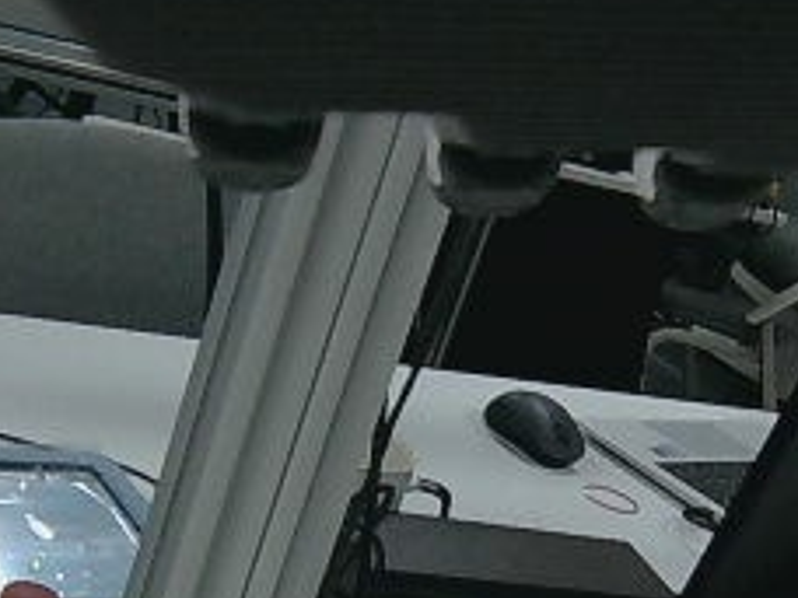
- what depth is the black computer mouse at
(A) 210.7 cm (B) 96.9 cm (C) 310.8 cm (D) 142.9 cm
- (D)
